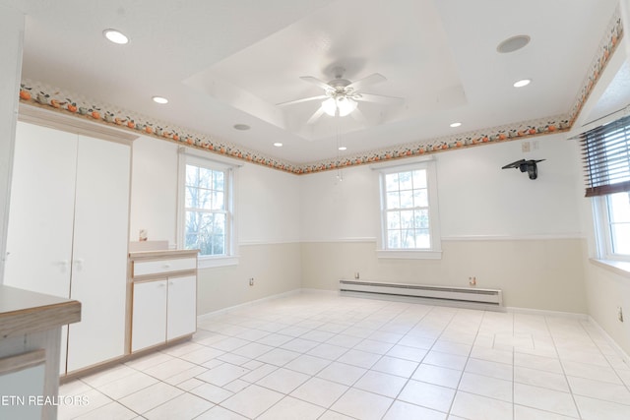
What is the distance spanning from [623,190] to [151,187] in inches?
186

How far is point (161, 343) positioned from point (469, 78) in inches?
153

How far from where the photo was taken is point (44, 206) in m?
2.26

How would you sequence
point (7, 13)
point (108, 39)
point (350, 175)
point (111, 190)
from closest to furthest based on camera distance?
point (7, 13)
point (108, 39)
point (111, 190)
point (350, 175)

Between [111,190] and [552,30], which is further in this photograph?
[111,190]

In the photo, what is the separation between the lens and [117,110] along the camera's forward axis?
3268 mm

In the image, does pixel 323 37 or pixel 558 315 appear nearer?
pixel 323 37

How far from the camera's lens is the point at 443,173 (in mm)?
4566

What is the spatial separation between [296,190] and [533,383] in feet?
14.9

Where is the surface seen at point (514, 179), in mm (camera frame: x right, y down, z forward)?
(2684, -411, 4059)

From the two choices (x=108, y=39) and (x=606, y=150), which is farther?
(x=606, y=150)

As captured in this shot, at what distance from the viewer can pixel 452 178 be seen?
14.8 ft

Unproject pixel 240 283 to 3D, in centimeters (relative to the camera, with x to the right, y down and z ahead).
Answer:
(-113, 112, 458)

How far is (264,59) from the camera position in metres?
2.85

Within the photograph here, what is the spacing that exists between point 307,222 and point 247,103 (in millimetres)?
2888

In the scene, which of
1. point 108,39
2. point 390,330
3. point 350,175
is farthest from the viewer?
point 350,175

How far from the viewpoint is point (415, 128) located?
4.16 metres

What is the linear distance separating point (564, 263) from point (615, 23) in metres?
2.76

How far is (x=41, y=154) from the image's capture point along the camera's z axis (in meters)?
2.26

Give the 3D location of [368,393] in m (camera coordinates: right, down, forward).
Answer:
(0.37, 1.28, 2.10)

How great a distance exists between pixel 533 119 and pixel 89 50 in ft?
15.9

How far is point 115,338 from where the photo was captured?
2.59m

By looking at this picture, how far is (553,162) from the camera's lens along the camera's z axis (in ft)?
12.6
